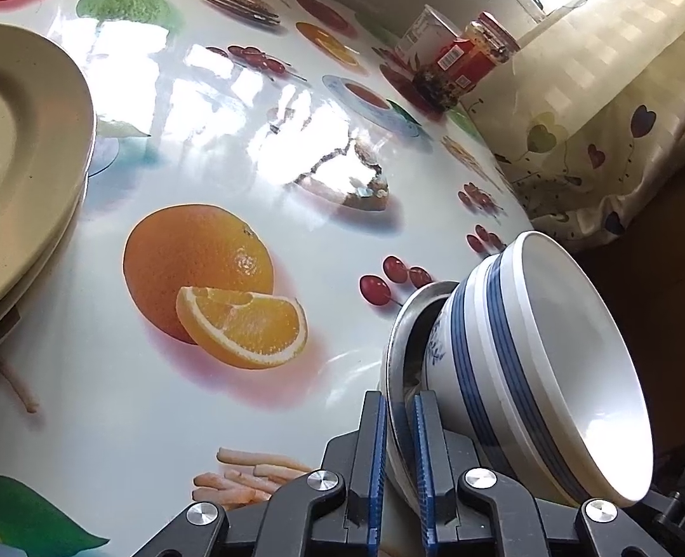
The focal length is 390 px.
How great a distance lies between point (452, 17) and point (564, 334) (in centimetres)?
64.1

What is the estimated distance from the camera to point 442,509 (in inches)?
2.67

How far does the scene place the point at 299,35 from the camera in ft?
1.08

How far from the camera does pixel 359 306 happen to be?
0.19m

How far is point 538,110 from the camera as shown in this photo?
0.54 meters

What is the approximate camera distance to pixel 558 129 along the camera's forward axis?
21.03 inches

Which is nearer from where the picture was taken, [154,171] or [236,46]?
[154,171]

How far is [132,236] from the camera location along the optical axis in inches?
5.34

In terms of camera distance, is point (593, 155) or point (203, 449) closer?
point (203, 449)

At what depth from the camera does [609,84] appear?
0.46 m

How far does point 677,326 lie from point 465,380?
1.02 m

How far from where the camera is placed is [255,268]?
0.541ft

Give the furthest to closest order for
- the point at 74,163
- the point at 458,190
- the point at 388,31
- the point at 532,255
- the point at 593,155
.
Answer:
the point at 593,155 → the point at 388,31 → the point at 458,190 → the point at 532,255 → the point at 74,163

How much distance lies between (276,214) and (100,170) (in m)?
0.09

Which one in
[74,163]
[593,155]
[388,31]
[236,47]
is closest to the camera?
[74,163]

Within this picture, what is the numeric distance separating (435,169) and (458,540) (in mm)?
317

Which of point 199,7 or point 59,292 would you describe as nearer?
point 59,292

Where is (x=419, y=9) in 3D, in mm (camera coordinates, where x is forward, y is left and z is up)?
(538, -112, 460)

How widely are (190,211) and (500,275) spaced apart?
12.6cm

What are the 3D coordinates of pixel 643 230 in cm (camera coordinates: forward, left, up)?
(82.1, -80.5, 14.7)

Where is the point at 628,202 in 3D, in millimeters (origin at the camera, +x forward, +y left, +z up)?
(544, -498, 146)

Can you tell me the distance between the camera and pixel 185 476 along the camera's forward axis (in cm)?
10.5
